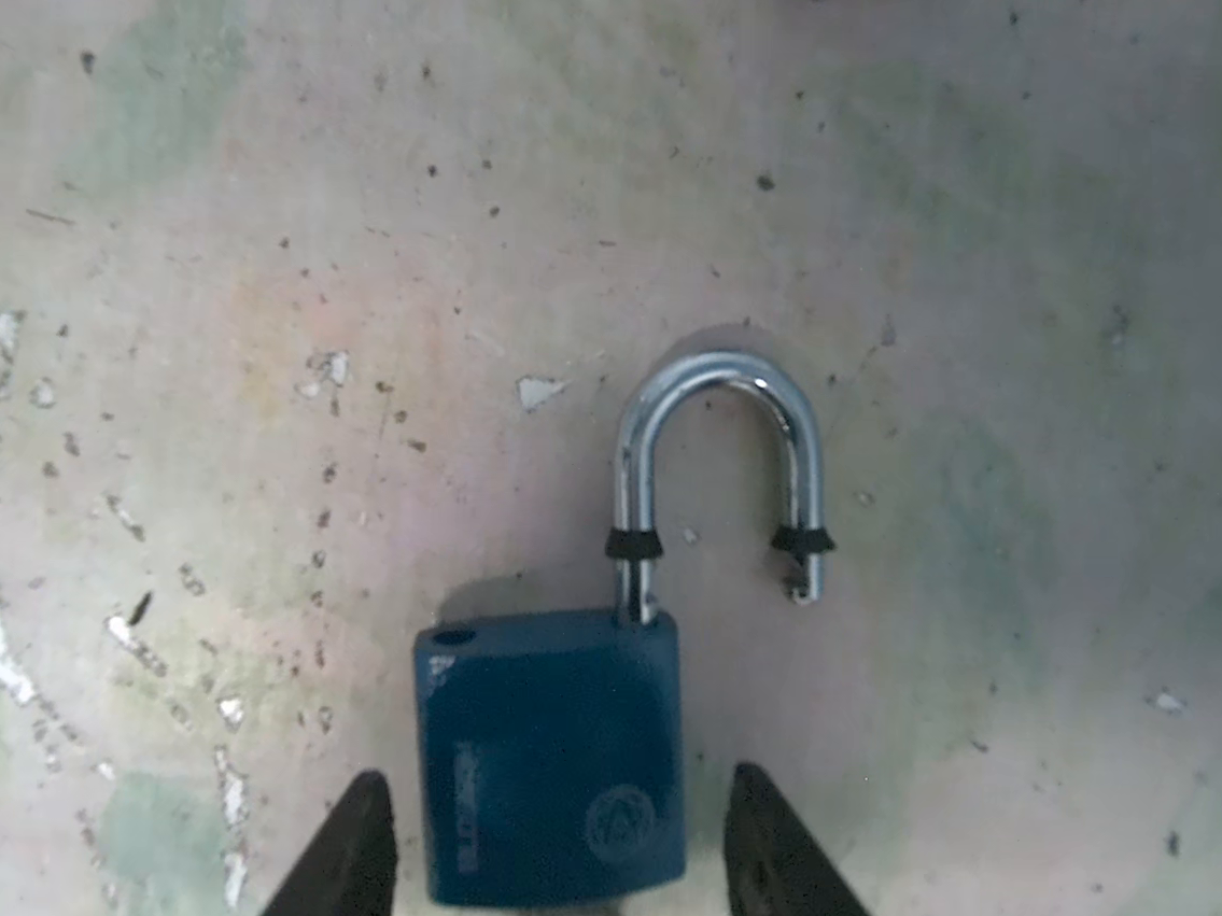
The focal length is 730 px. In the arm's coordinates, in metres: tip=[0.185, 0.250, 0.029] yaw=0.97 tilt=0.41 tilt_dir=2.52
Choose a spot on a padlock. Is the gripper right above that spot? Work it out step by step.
Padlock: pixel (549, 695)
Going straight down, the gripper lands at: (541, 797)
Gap right in the picture ≈ 0.001 m
Gap up in the picture ≈ 0.013 m
Picture right, in the arm's axes = (cos(yaw), sin(yaw)) = (cos(0.97), sin(0.97)) = (0.565, 0.825)
Picture up, in the arm's axes = (-sin(yaw), cos(yaw)) = (-0.825, 0.565)
Move = gap right × picture right + gap up × picture up = 0.001 × (0.565, 0.825) + 0.013 × (-0.825, 0.565) = (-0.010, 0.008) m
New position = tip + move = (0.185, 0.250) + (-0.010, 0.008) = (0.175, 0.258) m
Distance to move = √((-0.010)² + 0.008²) = 0.013 m
Lined up (within 0.02 m)? 0.013 < 0.02, so yes
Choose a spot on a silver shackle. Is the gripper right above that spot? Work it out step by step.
Silver shackle: pixel (693, 372)
Going straight down, the gripper lands at: (541, 797)
Gap right in the picture ≈ 0.023 m
Gap up in the picture ≈ 0.051 m
Picture right, in the arm's axes = (cos(yaw), sin(yaw)) = (cos(0.97), sin(0.97)) = (0.565, 0.825)
Picture up, in the arm's axes = (-sin(yaw), cos(yaw)) = (-0.825, 0.565)
Move = gap right × picture right + gap up × picture up = 0.023 × (0.565, 0.825) + 0.051 × (-0.825, 0.565) = (-0.029, 0.048) m
New position = tip + move = (0.185, 0.250) + (-0.029, 0.048) = (0.156, 0.298) m
Distance to move = √((-0.029)² + 0.048²) = 0.056 m
Lined up (within 0.02 m)? 0.056 ≥ 0.02, so no
